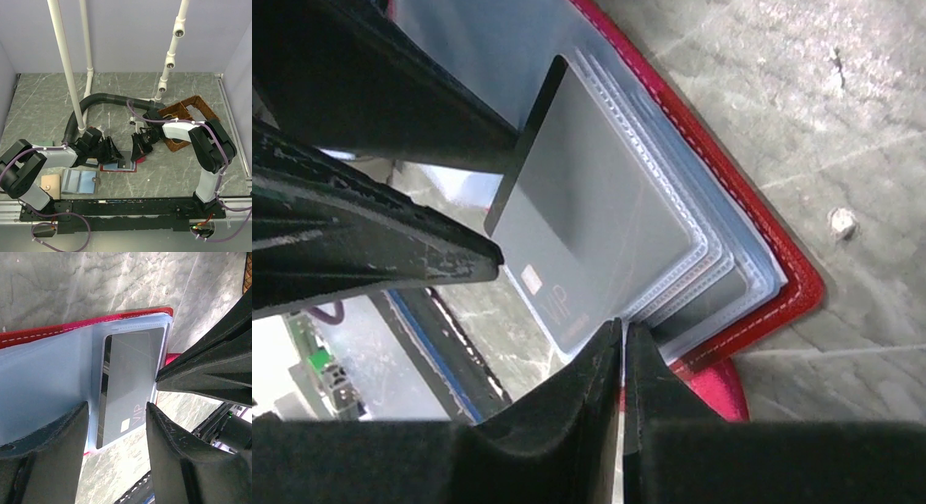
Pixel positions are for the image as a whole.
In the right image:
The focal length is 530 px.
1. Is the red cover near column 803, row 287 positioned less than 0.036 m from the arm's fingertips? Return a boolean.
False
